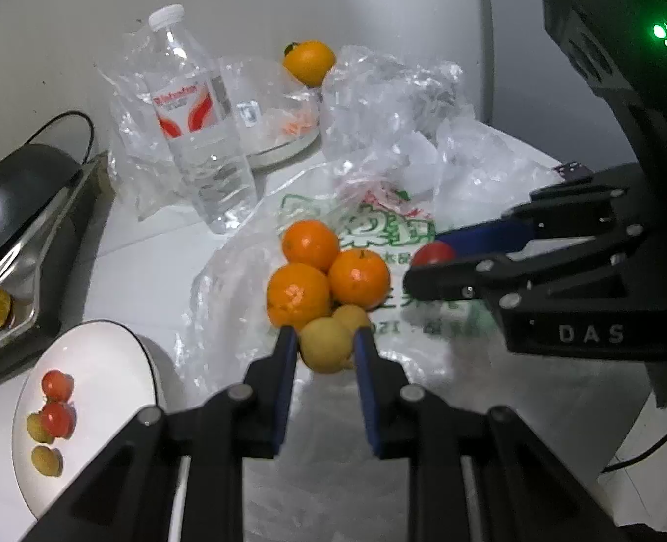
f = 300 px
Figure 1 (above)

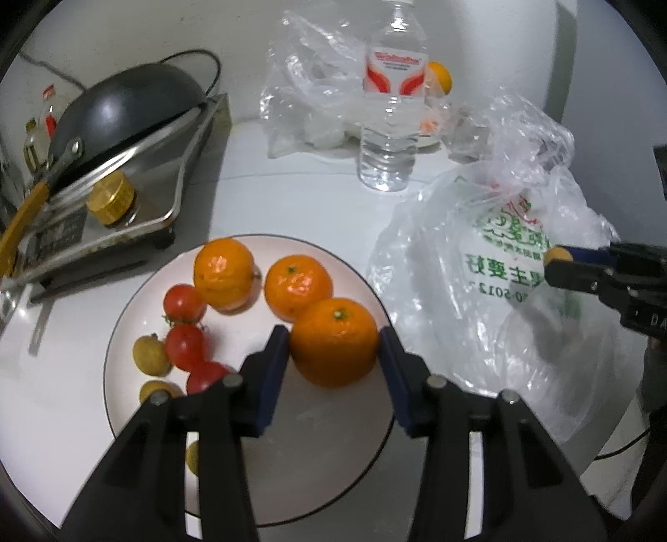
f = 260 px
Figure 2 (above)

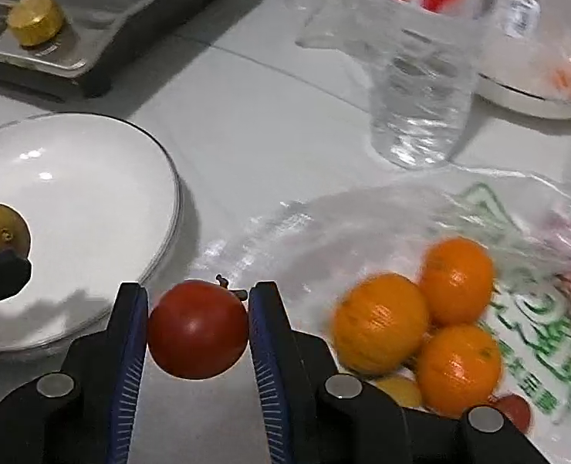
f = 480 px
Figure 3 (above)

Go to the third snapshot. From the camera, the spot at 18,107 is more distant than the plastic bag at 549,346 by 12 centimeters.
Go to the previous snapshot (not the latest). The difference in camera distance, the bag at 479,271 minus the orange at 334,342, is 9 centimeters.
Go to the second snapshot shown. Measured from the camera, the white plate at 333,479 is 9 centimeters away.
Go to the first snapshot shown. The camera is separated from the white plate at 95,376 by 17 centimeters.
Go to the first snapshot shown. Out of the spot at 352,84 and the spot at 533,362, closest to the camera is the spot at 533,362.
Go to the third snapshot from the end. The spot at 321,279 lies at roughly 18 centimeters from the camera.
